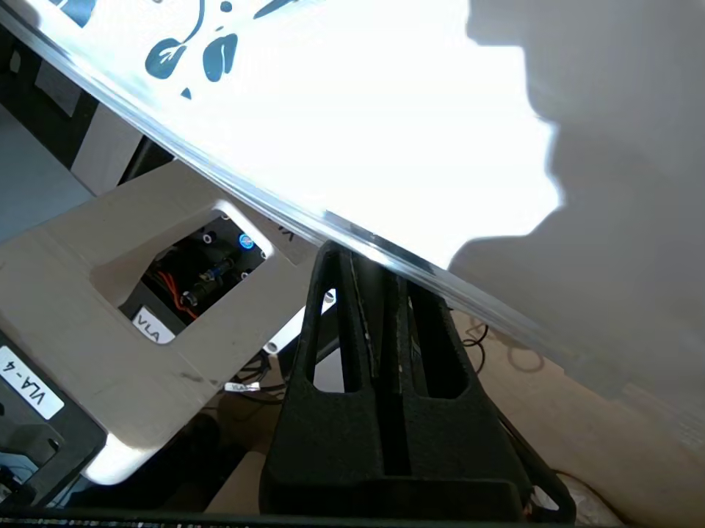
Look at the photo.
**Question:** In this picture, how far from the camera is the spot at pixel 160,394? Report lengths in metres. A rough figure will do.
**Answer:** 0.26 metres.

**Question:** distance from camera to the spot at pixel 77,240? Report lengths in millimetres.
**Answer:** 275 millimetres.

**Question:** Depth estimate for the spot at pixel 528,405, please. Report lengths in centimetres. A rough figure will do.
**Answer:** 119 centimetres.

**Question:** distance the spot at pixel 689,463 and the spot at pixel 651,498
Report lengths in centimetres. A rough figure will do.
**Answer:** 15 centimetres.

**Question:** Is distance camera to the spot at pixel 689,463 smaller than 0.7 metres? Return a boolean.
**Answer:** False

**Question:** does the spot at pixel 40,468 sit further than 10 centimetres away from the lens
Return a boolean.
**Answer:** True

